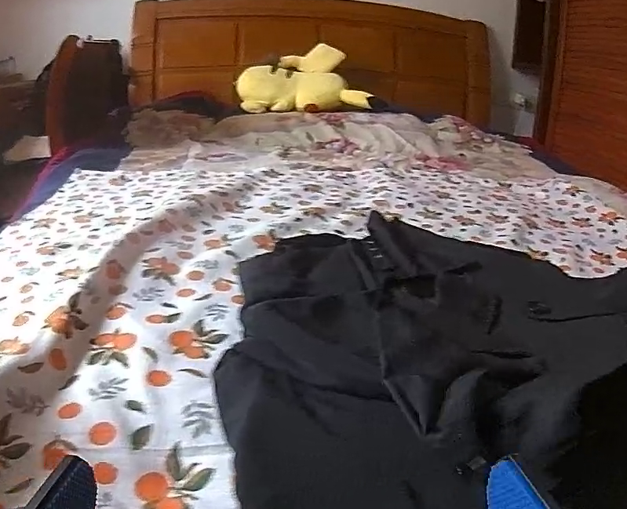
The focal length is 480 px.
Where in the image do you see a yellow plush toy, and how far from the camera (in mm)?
[296,88], 1684 mm

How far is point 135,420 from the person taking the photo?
1.059ft

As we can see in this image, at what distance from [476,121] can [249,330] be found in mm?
1865

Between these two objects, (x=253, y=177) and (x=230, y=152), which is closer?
(x=253, y=177)

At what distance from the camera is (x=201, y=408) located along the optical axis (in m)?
0.343

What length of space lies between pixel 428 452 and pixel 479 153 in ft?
4.587

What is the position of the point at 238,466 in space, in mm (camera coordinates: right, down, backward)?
(-45, 129, -273)

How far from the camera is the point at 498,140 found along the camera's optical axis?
1.684m

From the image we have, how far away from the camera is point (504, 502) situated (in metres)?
0.092

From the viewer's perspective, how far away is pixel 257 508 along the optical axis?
0.246 metres

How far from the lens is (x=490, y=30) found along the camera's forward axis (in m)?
1.965

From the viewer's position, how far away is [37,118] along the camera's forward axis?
1.638m

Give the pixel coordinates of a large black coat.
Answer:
(398,425)

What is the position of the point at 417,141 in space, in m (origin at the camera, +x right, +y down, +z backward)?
(0.342, -0.378, -1.545)

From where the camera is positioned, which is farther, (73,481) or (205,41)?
(205,41)

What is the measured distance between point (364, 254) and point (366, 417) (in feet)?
0.953

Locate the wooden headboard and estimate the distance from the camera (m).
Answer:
[311, 33], 1.819 m

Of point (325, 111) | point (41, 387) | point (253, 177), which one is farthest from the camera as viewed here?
point (325, 111)

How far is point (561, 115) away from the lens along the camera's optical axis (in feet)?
5.246

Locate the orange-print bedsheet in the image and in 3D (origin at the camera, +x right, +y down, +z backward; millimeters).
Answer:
(107, 347), at (-185, 80, -402)

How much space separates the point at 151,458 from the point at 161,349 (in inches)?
5.04
